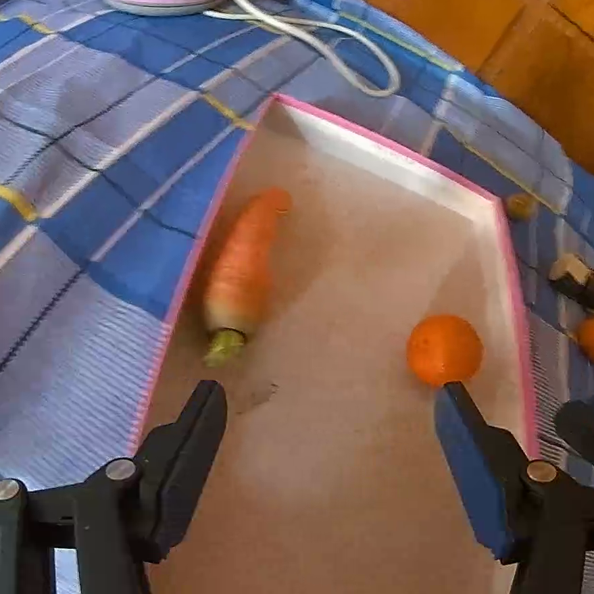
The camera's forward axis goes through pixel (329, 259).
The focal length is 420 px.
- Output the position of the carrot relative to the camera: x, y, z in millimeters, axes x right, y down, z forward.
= (-37, 7, 168)
